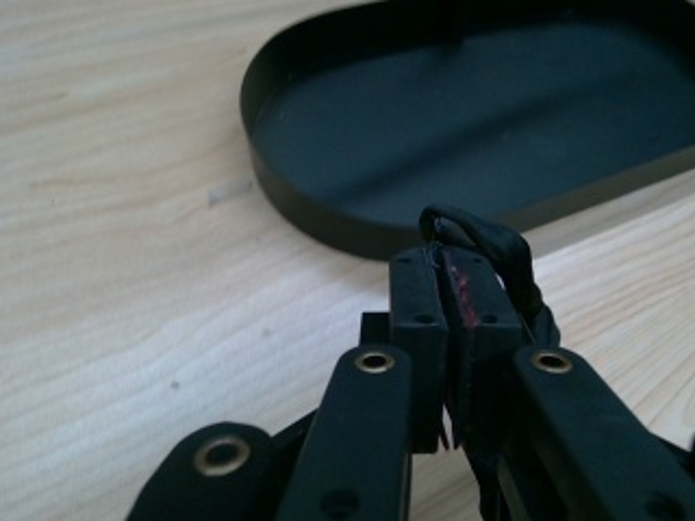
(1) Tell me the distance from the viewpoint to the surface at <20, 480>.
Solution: about 16.6 cm
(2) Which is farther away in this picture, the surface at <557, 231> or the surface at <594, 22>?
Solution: the surface at <594, 22>
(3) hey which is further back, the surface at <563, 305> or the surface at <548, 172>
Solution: the surface at <548, 172>
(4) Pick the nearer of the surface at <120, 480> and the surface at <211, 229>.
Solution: the surface at <120, 480>
